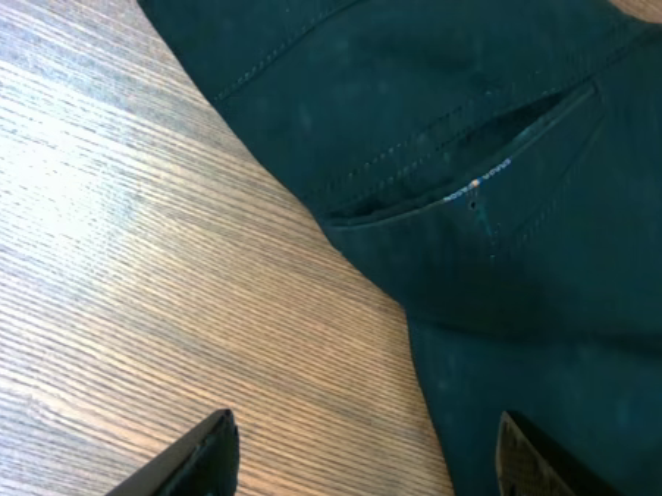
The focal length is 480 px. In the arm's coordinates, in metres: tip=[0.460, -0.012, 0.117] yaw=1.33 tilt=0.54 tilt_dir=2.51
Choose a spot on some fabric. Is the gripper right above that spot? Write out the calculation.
Fabric: pixel (533, 156)
Going straight down, the gripper lands at: (308, 349)
Offset right in the picture ≈ 0.067 m
Offset up in the picture ≈ 0.073 m
Picture right, in the arm's axes = (cos(yaw), sin(yaw)) = (cos(1.33), sin(1.33)) = (0.238, 0.971)
Picture up, in the arm's axes = (-sin(yaw), cos(yaw)) = (-0.971, 0.238)
Move = offset right × picture right + offset up × picture up = 0.067 × (0.238, 0.971) + 0.073 × (-0.971, 0.238) = (-0.055, 0.082) m
Goal = tip + move = (0.460, -0.012) + (-0.055, 0.082) = (0.405, 0.070) m
Length of the move = √((-0.055)² + 0.082²) = 0.099 m
Lined up (within 0.02 m)? 0.099 ≥ 0.02, so no
